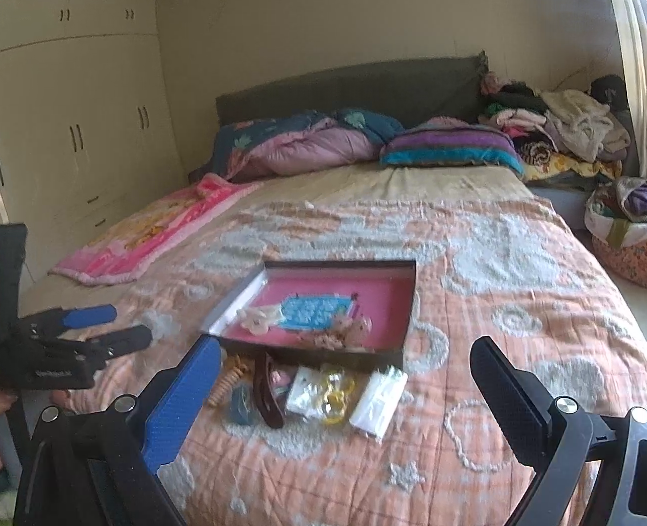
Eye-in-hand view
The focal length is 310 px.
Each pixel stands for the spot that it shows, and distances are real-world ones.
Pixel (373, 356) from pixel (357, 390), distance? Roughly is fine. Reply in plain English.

Measured point to point, pixel (373, 356) and pixel (357, 390) are 5 cm apart.

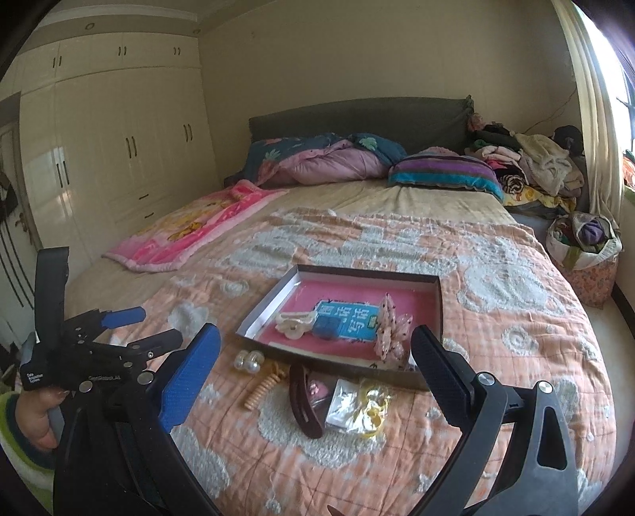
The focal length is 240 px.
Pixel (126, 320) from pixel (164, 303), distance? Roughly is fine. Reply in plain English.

Measured point to point, pixel (126, 320) and pixel (164, 303) are 34 cm apart.

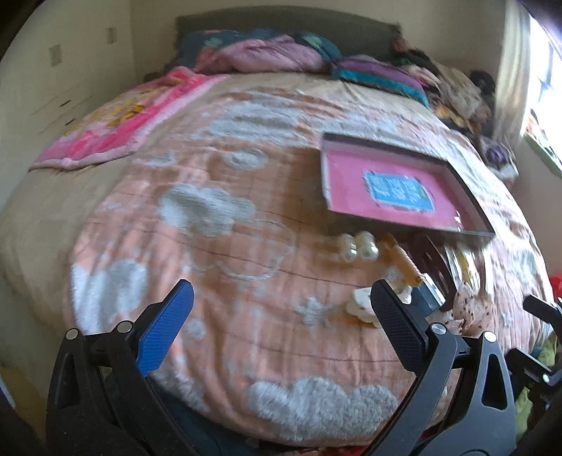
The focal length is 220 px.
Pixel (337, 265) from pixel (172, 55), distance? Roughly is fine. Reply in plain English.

Measured point to point, pixel (337, 265) and pixel (172, 55) are 266 cm apart.

